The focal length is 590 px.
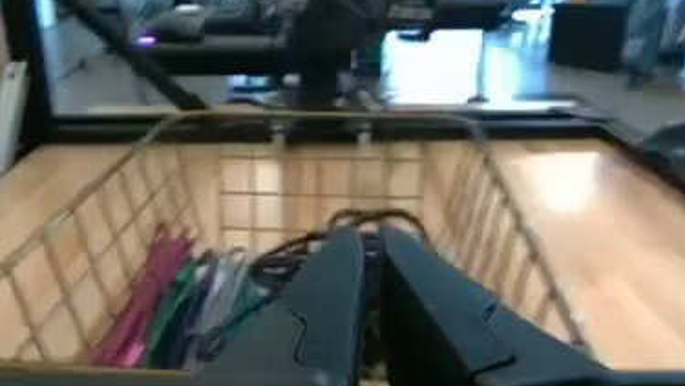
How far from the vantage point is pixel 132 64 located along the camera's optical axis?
72.2cm

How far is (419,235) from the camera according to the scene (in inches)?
20.98

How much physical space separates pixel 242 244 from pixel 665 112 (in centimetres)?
403.2

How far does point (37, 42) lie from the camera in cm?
70.1

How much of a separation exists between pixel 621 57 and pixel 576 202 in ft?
16.294

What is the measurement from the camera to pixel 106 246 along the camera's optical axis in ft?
1.669

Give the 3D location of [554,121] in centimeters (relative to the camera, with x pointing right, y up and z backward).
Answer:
(28.5, 9.7, -80.8)

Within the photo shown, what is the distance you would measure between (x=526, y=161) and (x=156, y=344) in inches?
20.41

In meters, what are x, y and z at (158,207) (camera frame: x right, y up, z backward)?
(-0.183, -0.014, -0.581)

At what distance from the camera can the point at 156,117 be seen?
31.41 inches

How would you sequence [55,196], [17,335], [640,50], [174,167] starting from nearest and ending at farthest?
[17,335] → [55,196] → [174,167] → [640,50]

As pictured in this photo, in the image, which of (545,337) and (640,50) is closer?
(545,337)

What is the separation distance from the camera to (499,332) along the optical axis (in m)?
0.069

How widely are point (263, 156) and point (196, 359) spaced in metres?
0.425

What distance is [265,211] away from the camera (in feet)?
1.890

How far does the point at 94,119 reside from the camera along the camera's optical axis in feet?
2.612

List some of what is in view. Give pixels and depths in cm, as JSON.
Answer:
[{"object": "basket", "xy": [284, 152], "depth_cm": 72.0}]

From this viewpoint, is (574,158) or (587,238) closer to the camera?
(587,238)
